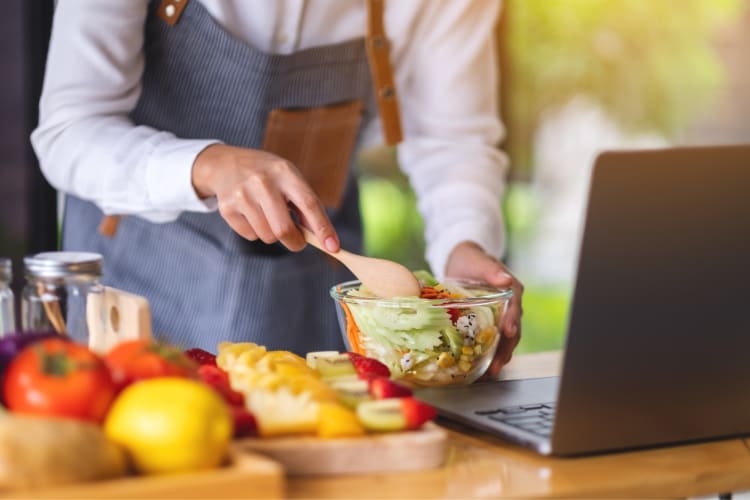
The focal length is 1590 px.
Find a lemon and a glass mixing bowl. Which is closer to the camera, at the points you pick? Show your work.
Lemon: at (170, 425), depth ~ 120.2 cm
Glass mixing bowl: at (426, 329), depth ~ 161.9 cm
Depths: 120.2 < 161.9
Answer: lemon
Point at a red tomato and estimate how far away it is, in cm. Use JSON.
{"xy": [147, 362], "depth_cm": 128.1}
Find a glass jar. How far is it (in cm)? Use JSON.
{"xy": [63, 294], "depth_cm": 144.7}
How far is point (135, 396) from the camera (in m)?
1.228
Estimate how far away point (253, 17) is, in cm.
207.1
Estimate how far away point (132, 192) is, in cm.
184.9
